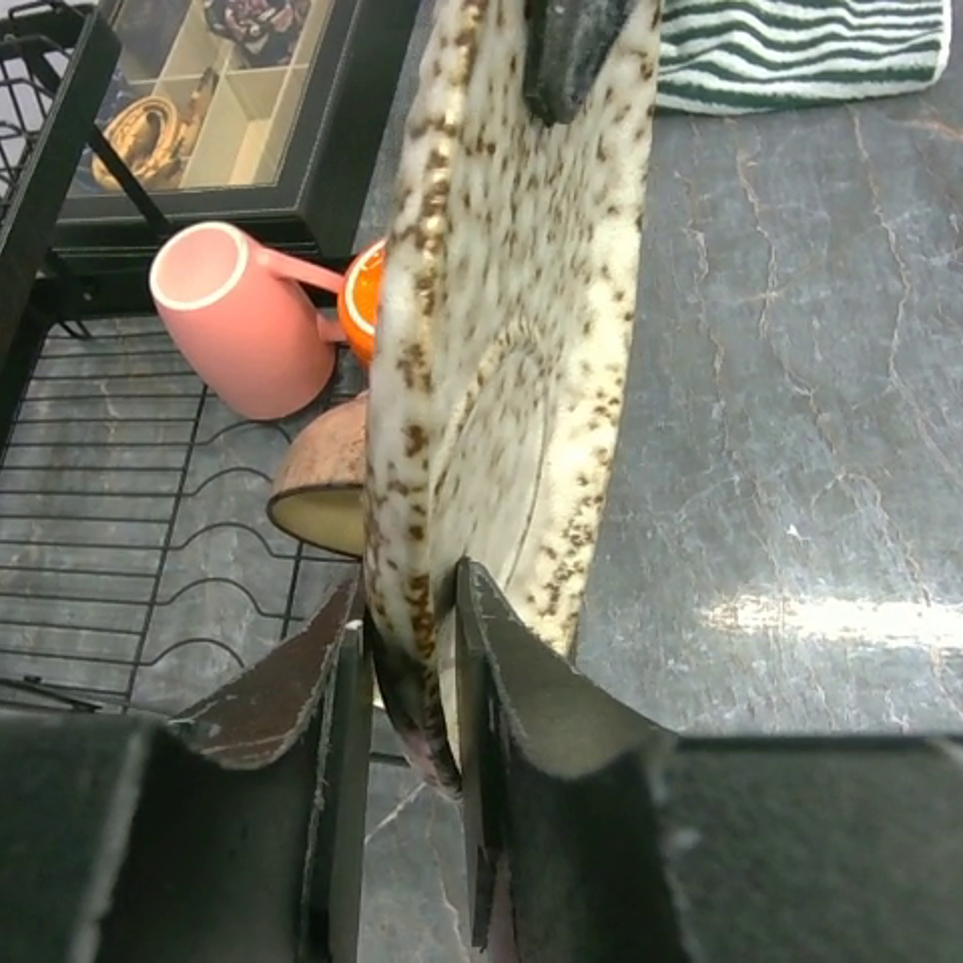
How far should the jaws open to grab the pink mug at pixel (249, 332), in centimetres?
It's about 11.9 centimetres across.

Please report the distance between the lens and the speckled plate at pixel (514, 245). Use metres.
Roughly 0.129 metres from the viewpoint.

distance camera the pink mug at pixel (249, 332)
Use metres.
The camera is 0.429 metres from the pink mug at pixel (249, 332).

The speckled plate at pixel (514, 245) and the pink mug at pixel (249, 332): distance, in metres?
It comes to 0.322 metres.

